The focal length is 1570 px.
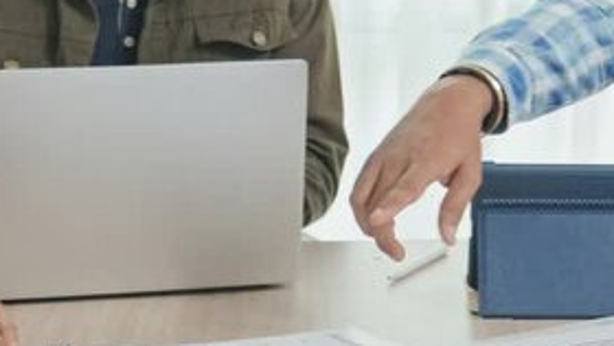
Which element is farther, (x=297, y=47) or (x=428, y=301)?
(x=297, y=47)

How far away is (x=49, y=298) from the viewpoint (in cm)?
170

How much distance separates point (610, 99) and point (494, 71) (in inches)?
65.2

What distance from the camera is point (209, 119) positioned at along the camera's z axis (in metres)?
1.64

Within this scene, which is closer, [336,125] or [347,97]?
[336,125]

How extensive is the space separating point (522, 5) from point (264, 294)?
65.6 inches

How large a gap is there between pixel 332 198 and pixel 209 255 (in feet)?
2.41

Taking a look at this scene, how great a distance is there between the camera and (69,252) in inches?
66.0

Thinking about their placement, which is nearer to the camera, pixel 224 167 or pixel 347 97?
pixel 224 167

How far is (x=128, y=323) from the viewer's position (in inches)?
63.6

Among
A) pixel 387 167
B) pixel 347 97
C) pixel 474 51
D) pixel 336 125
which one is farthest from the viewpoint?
pixel 347 97

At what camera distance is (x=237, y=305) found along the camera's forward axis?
66.2 inches

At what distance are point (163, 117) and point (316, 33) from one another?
0.96 meters

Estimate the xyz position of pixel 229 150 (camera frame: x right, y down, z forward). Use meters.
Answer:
(-0.08, -0.02, 1.65)

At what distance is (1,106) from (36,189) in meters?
0.09

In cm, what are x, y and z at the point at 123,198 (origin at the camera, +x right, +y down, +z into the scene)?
(-19, 3, 166)

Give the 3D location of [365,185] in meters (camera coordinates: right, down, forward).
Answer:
(0.05, 0.01, 1.44)

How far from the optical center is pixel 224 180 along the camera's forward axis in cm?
167

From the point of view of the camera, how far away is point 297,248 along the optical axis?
1.73 meters

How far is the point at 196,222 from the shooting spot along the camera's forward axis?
1685 mm

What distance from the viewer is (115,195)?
65.2 inches

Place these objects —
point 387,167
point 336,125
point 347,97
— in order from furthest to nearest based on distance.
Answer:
point 347,97 → point 336,125 → point 387,167

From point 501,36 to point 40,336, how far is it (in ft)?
2.12
